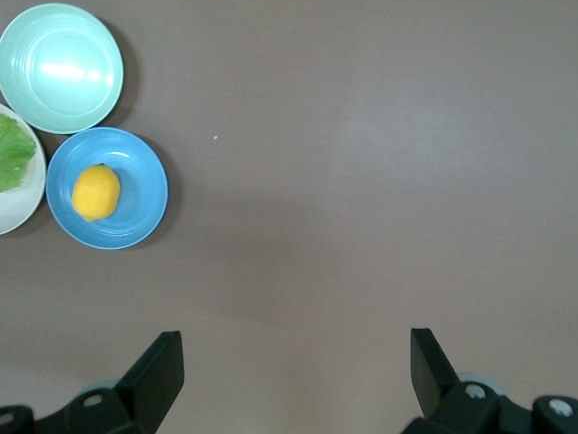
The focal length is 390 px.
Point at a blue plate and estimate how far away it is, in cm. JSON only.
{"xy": [139, 217], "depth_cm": 64.1}
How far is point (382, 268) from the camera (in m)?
0.656
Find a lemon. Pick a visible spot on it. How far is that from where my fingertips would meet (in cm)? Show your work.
Where the fingertips would meet: at (297, 336), depth ≈ 16.4 cm
Lemon: at (97, 191), depth ≈ 58.5 cm
Forward = object depth - fingertip depth = 58.5 - 16.4 = 42.1 cm
Right of the fingertips ≈ -33.2 cm
Down from the fingertips ≈ -6.6 cm
Straight-line distance = sqrt(forward^2 + right^2 + down^2) = sqrt(42.1^2 + (-33.2)^2 + (-6.6)^2) = 54.0 cm
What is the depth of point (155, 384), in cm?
12.4
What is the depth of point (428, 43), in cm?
61.5
